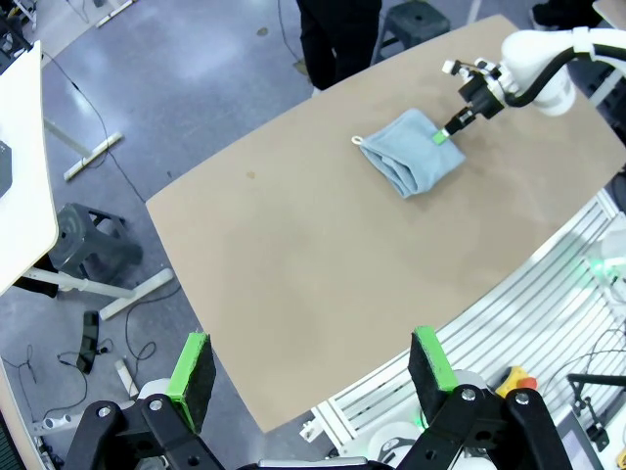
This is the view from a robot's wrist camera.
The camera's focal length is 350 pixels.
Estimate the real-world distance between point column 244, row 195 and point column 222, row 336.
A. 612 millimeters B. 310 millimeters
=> B
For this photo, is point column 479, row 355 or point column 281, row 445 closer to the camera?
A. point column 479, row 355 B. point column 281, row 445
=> A
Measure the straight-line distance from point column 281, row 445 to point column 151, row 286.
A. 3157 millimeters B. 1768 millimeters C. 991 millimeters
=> C
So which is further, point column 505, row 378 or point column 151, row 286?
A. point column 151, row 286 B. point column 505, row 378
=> A
